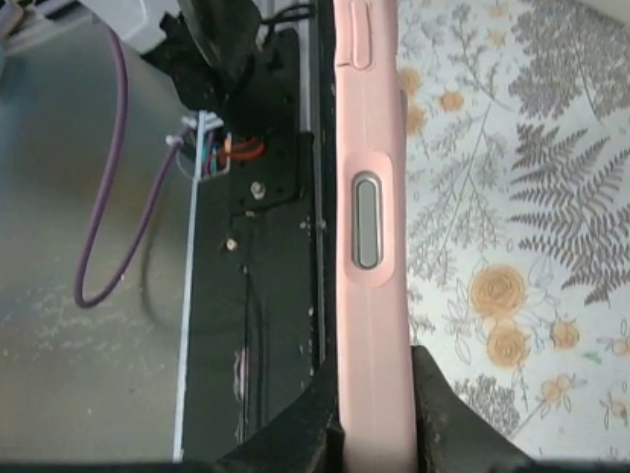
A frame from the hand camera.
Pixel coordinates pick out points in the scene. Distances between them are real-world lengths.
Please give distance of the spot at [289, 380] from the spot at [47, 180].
It comes to 41.9 centimetres.
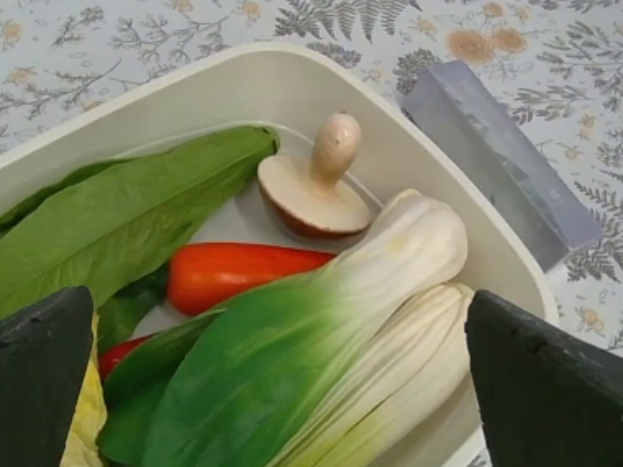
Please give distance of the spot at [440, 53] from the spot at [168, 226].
It comes to 30.2 centimetres.
